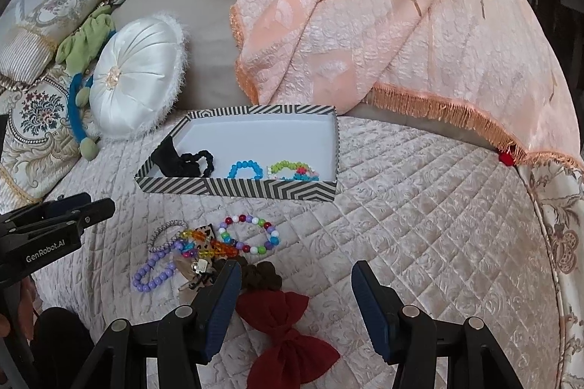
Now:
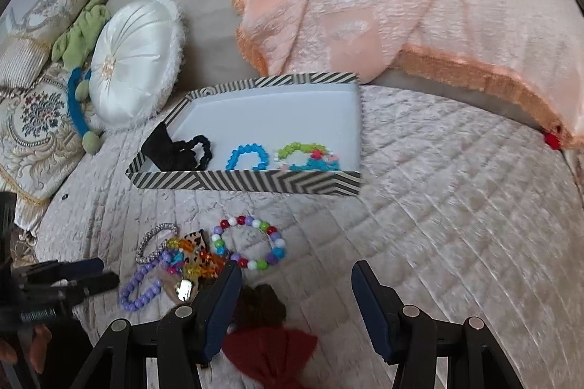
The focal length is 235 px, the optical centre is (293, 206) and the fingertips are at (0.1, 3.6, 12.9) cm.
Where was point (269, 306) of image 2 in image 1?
[270, 276]
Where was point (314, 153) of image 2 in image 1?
[300, 170]
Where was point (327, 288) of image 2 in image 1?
[312, 265]
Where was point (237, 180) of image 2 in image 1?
[239, 186]
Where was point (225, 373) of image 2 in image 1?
[234, 334]
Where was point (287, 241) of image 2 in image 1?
[280, 233]
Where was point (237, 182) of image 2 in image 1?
[239, 187]
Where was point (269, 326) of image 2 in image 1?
[270, 290]
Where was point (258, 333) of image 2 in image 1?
[262, 294]
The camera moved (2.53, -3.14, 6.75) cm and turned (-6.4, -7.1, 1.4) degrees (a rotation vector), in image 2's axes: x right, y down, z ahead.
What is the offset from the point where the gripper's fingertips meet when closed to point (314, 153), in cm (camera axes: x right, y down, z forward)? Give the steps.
Same point in image 1: (300, 170)
Lens distortion: too large to triangulate
Estimated depth: about 25.7 cm
Right of the camera = (x - centre x) * depth / focal length = (314 - 293) * 25.7 / 235 = 2.3 cm
Down from the camera = (y - centre y) * depth / focal length = (153 - 206) * 25.7 / 235 = -5.8 cm
From the fingertips = (right, down, depth) - fingertips = (2.3, -5.8, 25.7) - (0.1, 3.6, 12.9) = (2.2, -9.4, 12.8) cm
If I closed now, would that point be between the fingertips? no
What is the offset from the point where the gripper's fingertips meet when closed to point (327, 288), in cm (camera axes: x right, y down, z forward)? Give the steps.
Same point in image 1: (312, 265)
Lens distortion: small
Without the rotation = (312, 265) rotated by (6.4, 7.1, -1.4) degrees = (342, 238)
Shift in y = 238 - 288 = -50 px
Pixels from centre = 238 - 206 = 32 px
Depth = (focal length * move down - pixels from centre * move ahead) / shift = (235 * (-3.14) - 32 * 6.75) / (-50) = (-737.9 - 216) / (-50) = -953.9 / (-50) = 19.1 cm
Right of the camera: about 3.0 cm
Down from the camera: about 7.0 cm
From the fingertips = (right, down, depth) - fingertips = (3.0, 7.0, 19.1) - (0.1, 3.6, 12.9) = (2.9, 3.4, 6.2) cm
If I closed now, would that point be between the fingertips? no
